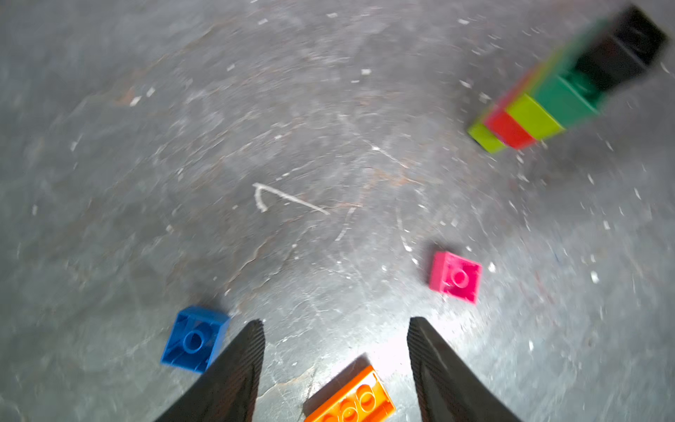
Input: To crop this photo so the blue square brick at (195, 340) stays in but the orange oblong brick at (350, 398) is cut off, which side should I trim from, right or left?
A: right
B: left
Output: A
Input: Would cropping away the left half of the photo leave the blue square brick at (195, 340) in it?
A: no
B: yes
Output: A
